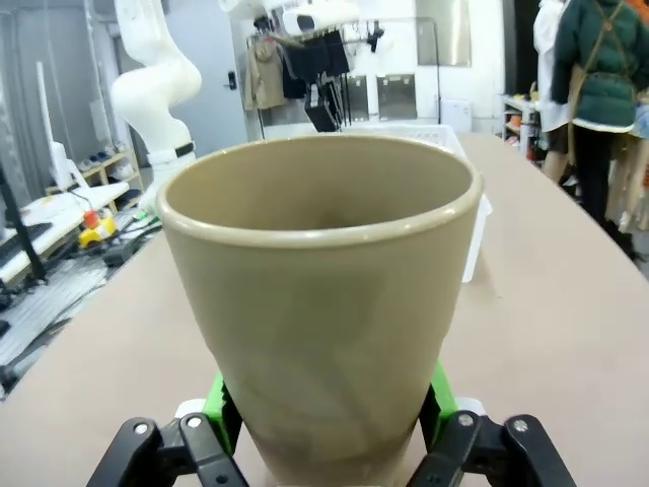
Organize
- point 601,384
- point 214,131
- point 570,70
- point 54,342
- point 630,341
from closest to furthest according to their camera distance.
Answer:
point 601,384
point 630,341
point 54,342
point 570,70
point 214,131

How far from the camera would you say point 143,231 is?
2.537 ft

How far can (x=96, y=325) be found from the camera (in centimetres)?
31.3

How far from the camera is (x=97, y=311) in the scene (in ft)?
1.091

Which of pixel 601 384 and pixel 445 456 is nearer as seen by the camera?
pixel 445 456

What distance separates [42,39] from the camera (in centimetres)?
203.0

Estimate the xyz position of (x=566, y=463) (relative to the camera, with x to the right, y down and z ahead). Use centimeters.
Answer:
(13.5, 11.5, 15.1)

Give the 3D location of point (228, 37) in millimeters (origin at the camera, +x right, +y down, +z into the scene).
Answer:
(-1016, -2308, 3303)

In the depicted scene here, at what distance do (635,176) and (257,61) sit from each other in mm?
3496

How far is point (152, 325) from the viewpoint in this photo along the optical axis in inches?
12.08

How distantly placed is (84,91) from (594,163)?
3.953 m

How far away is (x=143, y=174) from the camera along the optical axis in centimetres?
442.6

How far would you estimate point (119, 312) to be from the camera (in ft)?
1.074

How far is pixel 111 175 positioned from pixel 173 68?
285.1cm

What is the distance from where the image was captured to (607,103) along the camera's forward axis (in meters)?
1.164

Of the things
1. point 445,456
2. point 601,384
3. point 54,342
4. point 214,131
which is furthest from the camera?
point 214,131

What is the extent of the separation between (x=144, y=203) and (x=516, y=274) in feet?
2.702

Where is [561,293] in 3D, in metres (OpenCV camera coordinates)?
(0.207, 0.032, 0.277)

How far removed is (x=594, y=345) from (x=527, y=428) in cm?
19.5

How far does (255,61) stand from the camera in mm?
3433

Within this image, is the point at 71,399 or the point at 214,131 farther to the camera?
the point at 214,131

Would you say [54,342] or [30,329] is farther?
[30,329]

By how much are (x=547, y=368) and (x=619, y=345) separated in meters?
0.073
